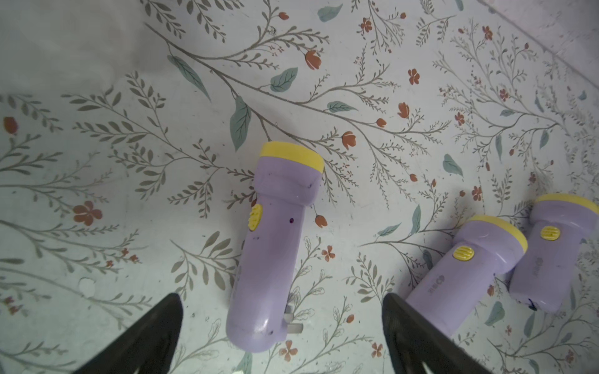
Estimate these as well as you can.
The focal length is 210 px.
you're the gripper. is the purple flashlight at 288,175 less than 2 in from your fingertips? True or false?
false
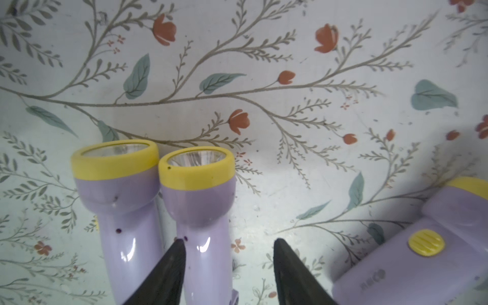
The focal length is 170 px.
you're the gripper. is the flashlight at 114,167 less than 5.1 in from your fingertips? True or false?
true
